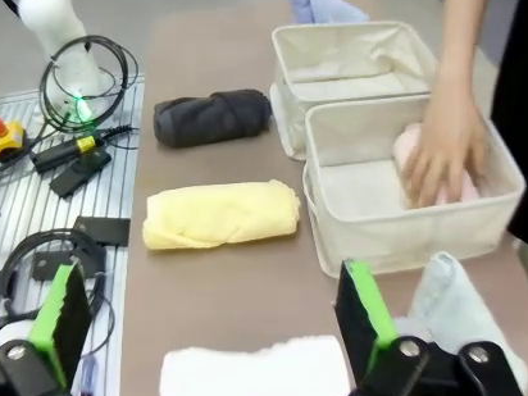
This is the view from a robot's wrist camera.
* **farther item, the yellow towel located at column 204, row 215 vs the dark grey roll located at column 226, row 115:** the dark grey roll
